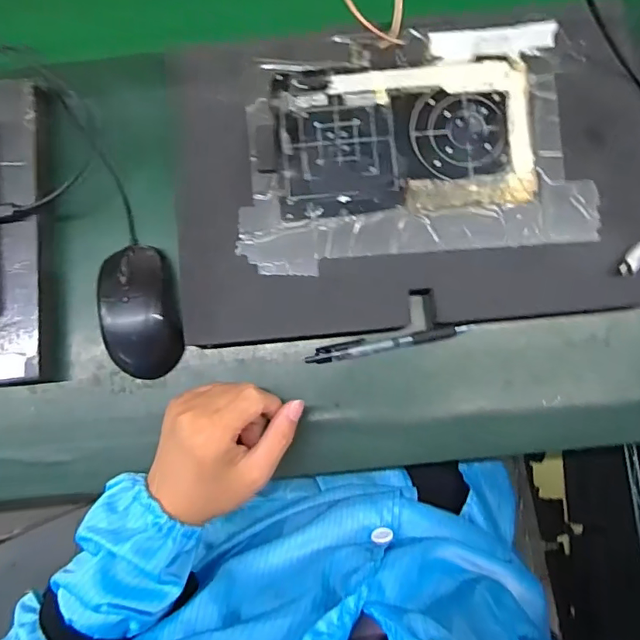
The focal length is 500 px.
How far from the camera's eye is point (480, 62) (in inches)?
16.42

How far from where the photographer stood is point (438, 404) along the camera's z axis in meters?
0.428

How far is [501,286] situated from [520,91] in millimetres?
160

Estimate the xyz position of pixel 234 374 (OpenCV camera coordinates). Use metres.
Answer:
(-0.073, 0.047, 0.429)

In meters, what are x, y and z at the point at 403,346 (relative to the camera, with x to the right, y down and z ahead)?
(0.070, 0.022, 0.420)

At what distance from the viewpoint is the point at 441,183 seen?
412 mm

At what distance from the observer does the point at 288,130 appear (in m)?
0.419

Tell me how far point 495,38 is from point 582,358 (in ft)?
0.904

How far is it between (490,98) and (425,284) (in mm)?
165

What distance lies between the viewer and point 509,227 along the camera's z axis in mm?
406

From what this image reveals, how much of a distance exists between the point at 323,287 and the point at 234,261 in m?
0.076

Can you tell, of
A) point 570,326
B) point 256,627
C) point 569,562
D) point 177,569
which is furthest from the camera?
point 569,562

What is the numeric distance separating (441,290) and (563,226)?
0.359ft

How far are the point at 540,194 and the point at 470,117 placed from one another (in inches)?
3.36

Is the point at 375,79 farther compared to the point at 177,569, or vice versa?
the point at 375,79

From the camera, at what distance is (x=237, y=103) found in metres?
0.423

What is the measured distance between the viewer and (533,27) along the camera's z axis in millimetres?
418

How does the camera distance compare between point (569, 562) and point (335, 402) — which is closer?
point (335, 402)

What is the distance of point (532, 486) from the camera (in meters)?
0.891

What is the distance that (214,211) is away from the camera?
41.2cm

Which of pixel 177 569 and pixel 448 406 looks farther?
pixel 448 406

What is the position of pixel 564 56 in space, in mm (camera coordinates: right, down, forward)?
(203, -220, 418)

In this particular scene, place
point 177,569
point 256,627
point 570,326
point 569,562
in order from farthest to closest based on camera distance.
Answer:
point 569,562, point 570,326, point 177,569, point 256,627
